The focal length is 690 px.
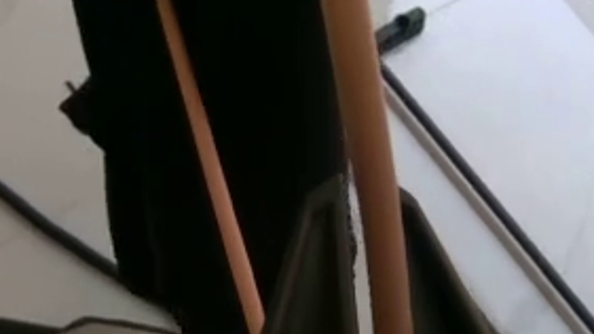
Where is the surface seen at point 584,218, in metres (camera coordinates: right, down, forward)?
(0.482, 0.087, 1.136)

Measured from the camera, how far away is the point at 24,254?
103.1 centimetres

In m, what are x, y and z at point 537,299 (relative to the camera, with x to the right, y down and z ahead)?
(0.388, 0.212, 1.081)

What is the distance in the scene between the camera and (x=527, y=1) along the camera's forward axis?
1.285m

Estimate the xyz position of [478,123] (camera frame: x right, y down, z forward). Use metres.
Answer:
(0.316, -0.073, 1.191)

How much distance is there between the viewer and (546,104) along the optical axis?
1210 mm

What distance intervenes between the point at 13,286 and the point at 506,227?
0.781m

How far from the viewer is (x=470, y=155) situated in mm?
1168

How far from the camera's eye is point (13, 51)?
3.796ft

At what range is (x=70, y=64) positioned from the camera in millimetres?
1162

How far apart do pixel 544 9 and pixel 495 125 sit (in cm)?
26.1

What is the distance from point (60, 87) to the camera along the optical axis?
1142 millimetres

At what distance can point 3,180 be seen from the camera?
1.071 meters

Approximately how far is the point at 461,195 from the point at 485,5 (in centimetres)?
37.7

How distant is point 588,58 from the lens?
124.7 cm
